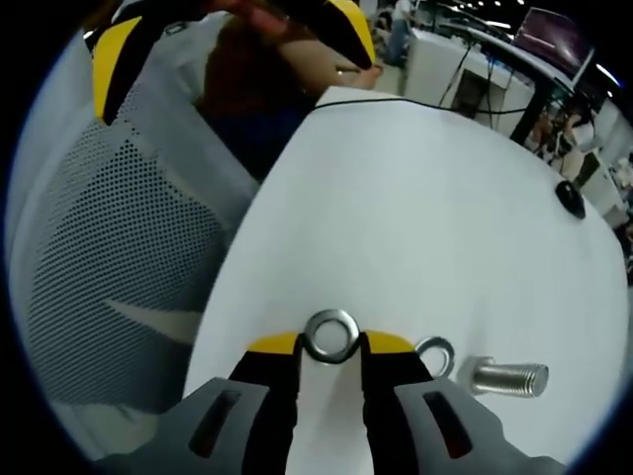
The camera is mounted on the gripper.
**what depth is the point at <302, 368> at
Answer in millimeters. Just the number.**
115

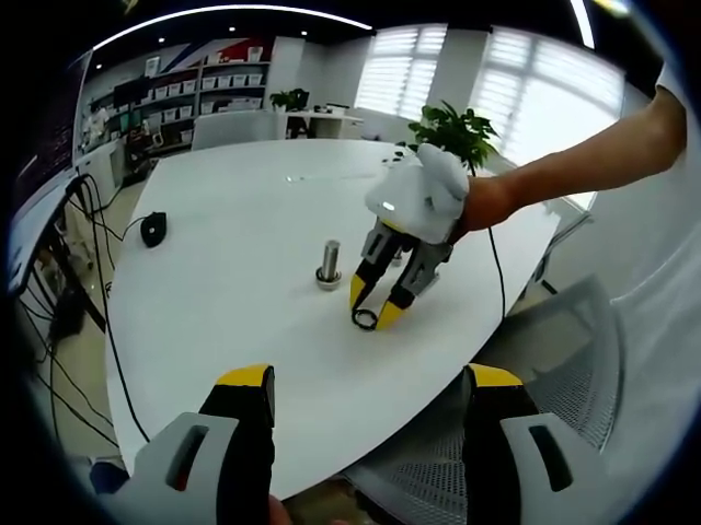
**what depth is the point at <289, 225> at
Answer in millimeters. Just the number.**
419

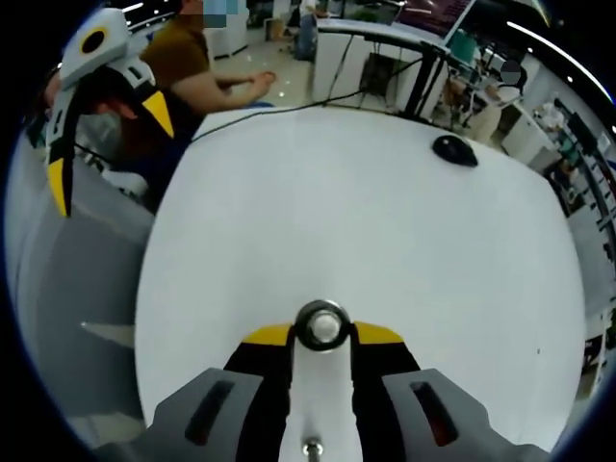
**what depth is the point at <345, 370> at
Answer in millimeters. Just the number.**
152

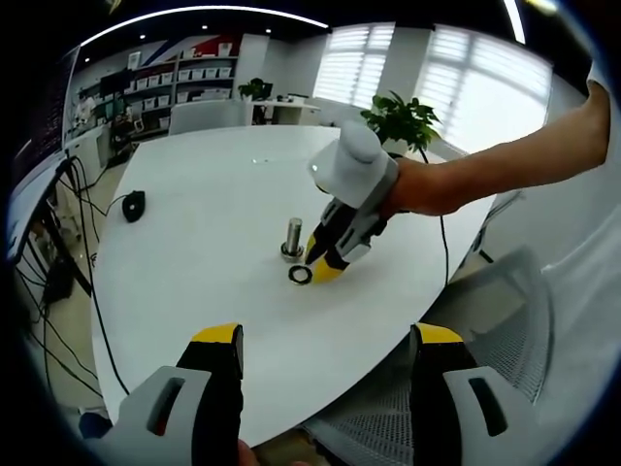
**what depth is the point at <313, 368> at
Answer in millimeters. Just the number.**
197

